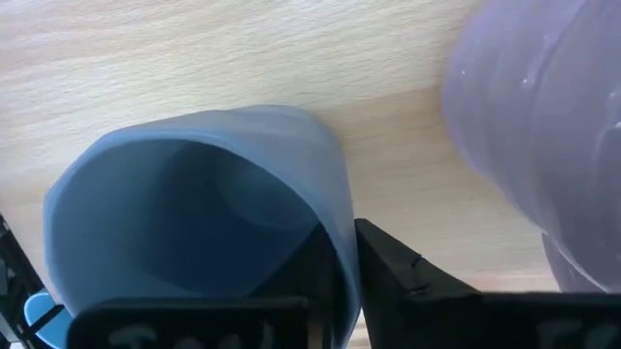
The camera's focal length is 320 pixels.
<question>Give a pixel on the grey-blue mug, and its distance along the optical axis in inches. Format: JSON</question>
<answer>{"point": [183, 223], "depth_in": 6}</answer>
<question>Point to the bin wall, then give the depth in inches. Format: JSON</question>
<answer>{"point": null, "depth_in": null}</answer>
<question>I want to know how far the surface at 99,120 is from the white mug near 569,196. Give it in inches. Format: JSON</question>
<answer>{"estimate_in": null}</answer>
